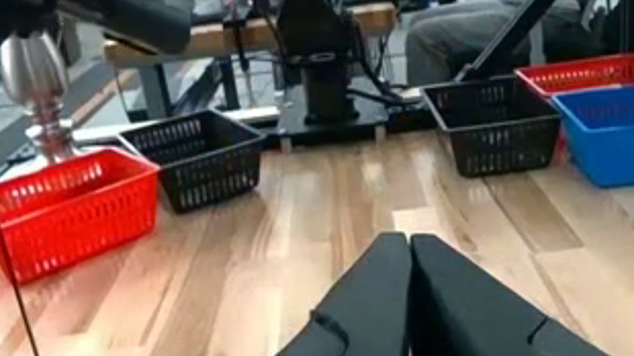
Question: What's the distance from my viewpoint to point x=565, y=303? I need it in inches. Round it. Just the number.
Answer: 17

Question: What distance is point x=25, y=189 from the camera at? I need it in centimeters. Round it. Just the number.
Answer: 63

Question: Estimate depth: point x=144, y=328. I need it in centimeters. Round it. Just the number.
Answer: 47

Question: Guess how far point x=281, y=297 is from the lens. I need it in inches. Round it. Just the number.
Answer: 19

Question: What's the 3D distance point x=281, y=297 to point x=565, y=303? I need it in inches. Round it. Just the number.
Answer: 8

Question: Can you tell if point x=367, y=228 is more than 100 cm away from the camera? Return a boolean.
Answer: False

